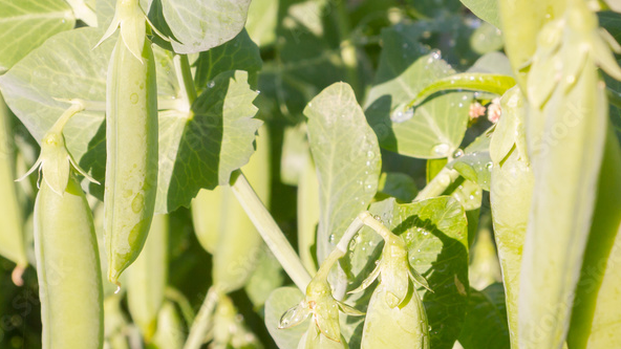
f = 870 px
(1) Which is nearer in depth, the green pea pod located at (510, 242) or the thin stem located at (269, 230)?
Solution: The green pea pod.
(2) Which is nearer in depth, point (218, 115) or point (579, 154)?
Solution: Point (579, 154).
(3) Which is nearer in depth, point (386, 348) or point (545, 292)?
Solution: Point (545, 292).
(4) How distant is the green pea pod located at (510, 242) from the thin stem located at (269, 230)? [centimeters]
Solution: Approximately 8 cm.
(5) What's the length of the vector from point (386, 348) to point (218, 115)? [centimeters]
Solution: Approximately 9 cm.
